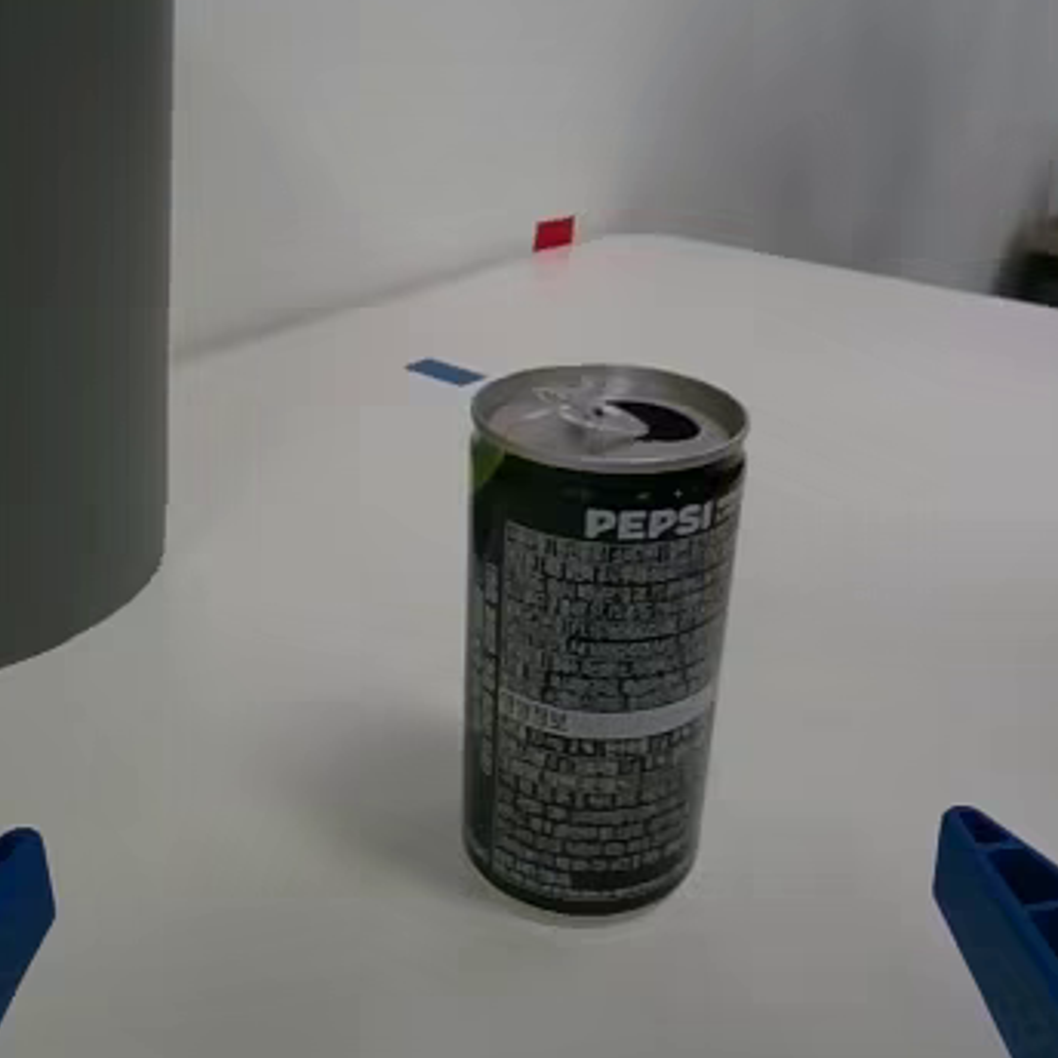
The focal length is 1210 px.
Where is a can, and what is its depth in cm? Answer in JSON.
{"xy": [601, 542], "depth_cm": 21.0}
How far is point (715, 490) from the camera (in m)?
0.214
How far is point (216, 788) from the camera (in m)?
0.286
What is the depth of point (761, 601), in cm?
37.6
